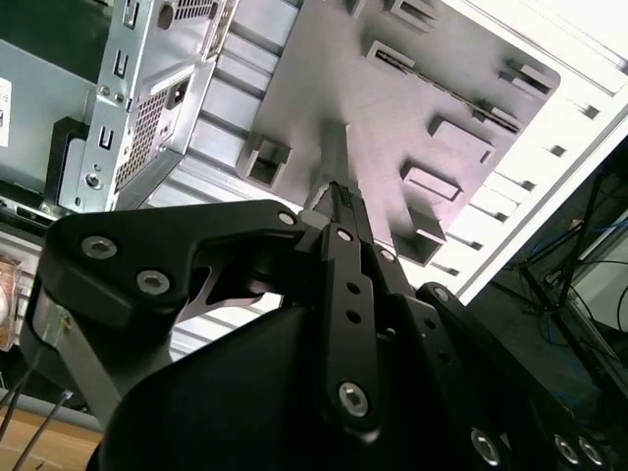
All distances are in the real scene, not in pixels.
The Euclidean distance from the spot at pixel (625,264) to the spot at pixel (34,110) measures 60.8 inches.
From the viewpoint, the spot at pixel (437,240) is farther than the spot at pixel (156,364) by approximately 11.3 inches.
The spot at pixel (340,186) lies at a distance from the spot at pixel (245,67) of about 8.6 inches.
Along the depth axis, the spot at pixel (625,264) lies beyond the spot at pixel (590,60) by 35.8 inches.
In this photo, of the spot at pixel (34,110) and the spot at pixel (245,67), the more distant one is the spot at pixel (245,67).
